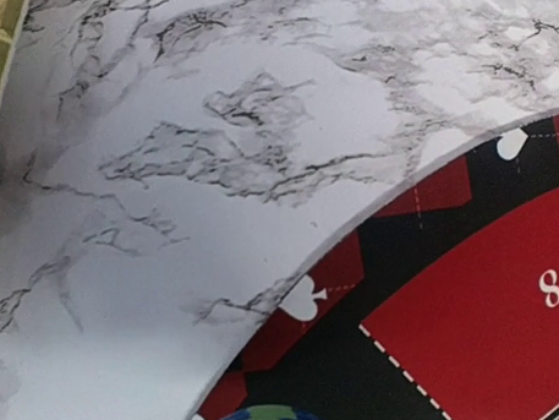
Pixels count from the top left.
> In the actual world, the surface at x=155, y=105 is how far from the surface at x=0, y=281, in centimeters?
8.7
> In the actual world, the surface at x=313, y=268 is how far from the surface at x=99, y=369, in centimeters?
8.2
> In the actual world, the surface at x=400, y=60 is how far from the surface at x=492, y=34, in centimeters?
4.2
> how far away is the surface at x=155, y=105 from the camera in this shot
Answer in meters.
0.133
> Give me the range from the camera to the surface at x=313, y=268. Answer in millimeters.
127
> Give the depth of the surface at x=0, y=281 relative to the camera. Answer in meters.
0.128
